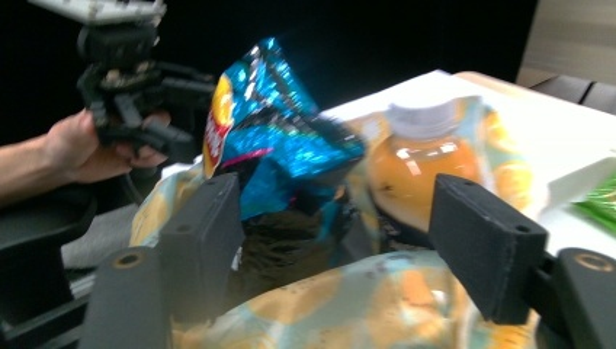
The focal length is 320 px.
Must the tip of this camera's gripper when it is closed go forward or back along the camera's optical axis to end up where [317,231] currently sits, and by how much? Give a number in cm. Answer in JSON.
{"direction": "forward", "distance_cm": 3.9}

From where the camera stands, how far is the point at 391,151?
0.158m

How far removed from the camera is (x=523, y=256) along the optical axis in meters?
0.067

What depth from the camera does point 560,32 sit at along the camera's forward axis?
1.339 meters

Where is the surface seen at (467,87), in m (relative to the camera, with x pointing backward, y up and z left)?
(-0.498, 0.136, -0.253)

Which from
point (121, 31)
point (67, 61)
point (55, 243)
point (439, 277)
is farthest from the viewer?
point (67, 61)

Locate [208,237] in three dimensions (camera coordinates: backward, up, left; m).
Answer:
(-0.068, -0.014, 0.021)

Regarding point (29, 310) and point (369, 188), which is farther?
point (29, 310)

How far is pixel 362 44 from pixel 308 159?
1.437 m

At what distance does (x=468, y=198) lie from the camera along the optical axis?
3.24 inches

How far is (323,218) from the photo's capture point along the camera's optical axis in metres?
0.149

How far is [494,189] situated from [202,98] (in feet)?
0.769

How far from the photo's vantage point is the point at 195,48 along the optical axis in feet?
3.773

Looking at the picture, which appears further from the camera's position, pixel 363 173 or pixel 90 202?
pixel 90 202

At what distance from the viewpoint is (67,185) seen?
390mm

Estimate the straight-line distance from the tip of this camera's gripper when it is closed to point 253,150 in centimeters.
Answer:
4.1

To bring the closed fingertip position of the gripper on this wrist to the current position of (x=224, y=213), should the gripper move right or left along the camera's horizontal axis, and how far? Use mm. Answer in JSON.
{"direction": "left", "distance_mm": 30}

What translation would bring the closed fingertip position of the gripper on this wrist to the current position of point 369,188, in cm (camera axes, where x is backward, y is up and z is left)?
(-5.8, -0.1, -2.5)

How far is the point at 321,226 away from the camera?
0.151 m

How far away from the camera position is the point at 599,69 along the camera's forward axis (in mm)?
1270

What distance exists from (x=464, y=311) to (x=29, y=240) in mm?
391

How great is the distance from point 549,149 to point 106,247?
5.445 feet

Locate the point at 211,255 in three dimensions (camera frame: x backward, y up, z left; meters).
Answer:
(-0.070, -0.018, 0.021)

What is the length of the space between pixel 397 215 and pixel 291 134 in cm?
7.3

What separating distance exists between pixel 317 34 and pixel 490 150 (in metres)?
1.272

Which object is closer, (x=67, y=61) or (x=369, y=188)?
(x=369, y=188)

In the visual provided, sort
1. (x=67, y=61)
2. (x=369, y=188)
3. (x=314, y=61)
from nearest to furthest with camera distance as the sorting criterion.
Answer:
(x=369, y=188), (x=67, y=61), (x=314, y=61)
